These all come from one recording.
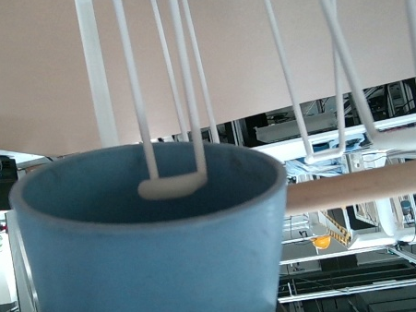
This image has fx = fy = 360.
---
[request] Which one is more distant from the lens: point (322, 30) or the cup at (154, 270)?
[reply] Point (322, 30).
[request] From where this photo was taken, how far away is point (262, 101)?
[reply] 73.6 cm.
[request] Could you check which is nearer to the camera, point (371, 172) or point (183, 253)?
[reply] Point (183, 253).
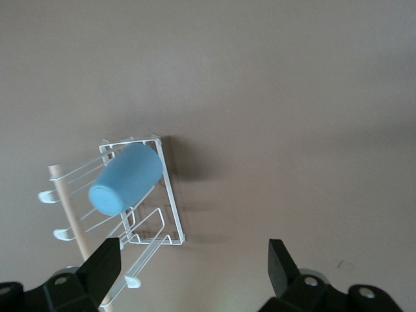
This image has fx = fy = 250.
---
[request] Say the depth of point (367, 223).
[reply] 41.0 cm.
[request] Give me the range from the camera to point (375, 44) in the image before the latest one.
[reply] 51.9 cm.
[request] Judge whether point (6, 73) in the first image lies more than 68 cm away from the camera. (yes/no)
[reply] No.
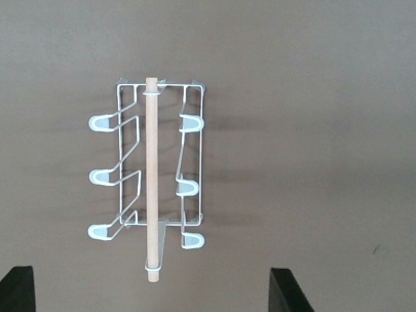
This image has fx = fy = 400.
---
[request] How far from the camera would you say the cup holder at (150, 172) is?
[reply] 46.3 cm.
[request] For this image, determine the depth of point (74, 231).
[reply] 66.1 cm.
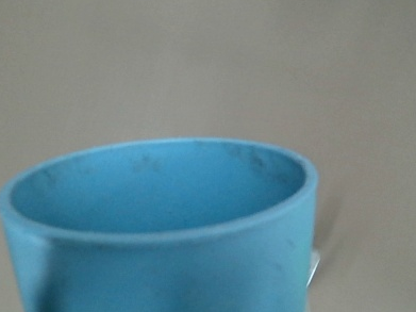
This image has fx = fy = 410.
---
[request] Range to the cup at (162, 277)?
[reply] 8.4 cm.
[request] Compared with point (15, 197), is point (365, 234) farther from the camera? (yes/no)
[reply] Yes.
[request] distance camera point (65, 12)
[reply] 44.3 cm.
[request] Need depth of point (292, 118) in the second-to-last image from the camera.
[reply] 63.7 cm.
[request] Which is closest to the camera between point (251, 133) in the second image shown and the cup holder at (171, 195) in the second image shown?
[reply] Point (251, 133) in the second image shown.
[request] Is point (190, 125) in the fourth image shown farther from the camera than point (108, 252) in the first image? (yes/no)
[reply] Yes.
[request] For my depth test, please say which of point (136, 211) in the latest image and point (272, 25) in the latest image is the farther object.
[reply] Point (272, 25) in the latest image.
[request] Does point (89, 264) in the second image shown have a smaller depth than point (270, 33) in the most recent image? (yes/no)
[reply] Yes.
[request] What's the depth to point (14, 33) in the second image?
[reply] 48.8 cm.
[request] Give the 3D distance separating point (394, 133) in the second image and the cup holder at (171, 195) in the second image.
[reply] 38.3 cm.
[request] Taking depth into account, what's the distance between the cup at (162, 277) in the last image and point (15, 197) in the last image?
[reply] 5.3 cm.
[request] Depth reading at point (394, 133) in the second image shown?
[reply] 35.7 cm.
